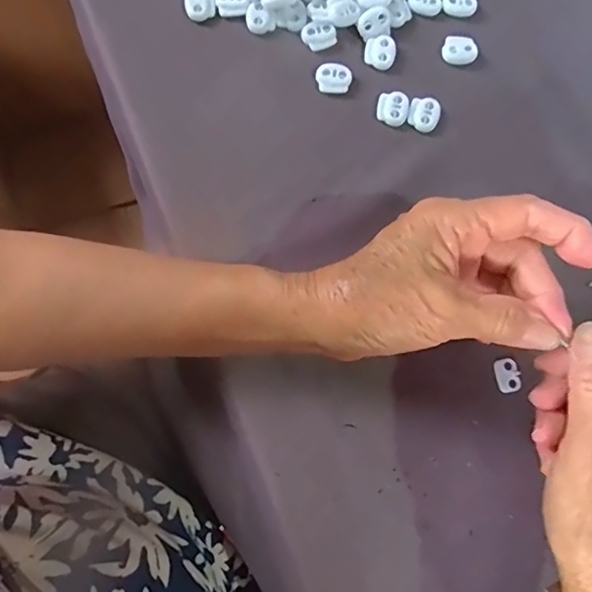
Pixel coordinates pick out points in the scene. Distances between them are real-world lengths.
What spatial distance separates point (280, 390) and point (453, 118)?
0.200 metres

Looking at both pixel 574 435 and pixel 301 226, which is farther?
pixel 301 226

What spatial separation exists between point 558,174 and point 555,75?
6.9cm

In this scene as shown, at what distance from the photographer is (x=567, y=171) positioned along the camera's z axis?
1.079ft

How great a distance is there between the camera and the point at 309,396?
0.964ft

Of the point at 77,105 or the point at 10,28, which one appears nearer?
the point at 10,28

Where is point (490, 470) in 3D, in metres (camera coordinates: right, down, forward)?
(0.107, 0.096, 0.291)

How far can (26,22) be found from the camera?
2.216 ft

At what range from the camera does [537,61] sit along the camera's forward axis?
1.124 feet

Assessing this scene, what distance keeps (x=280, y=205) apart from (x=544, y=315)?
159mm

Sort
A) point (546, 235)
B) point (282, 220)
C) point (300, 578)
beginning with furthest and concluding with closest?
point (282, 220), point (300, 578), point (546, 235)

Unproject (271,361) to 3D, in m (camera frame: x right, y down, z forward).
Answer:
(-0.014, 0.037, 0.296)

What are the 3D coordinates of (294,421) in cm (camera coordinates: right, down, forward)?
(-0.1, 7.0, 29.2)

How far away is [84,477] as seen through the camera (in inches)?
13.14

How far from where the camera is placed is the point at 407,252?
23.7cm

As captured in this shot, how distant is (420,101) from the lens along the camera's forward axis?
0.328 m

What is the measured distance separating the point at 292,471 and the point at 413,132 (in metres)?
0.216

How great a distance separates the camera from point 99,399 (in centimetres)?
37.2

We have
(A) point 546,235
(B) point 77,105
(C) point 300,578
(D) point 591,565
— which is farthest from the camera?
(B) point 77,105

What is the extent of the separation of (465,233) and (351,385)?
0.106 meters

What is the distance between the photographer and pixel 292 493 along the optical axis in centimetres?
28.4

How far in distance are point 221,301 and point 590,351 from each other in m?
0.163

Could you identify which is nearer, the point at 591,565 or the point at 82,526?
the point at 591,565
